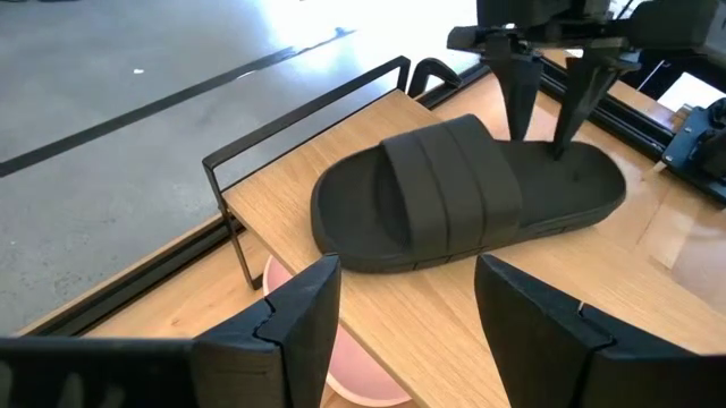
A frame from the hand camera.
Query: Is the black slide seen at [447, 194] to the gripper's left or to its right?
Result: From what I can see, right.
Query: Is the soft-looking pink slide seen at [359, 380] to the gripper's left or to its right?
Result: From what I can see, left.
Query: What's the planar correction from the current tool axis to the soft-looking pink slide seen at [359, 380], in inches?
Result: You'd move 0.7 inches to the left and 7.7 inches down.
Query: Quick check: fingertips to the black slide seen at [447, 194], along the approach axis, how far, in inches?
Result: Roughly 4.5 inches.
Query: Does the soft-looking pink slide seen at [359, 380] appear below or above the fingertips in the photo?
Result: The soft-looking pink slide seen at [359, 380] appears below the fingertips in the photo.
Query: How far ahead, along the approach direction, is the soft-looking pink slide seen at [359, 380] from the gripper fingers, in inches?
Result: Roughly 6.0 inches ahead of the tips.
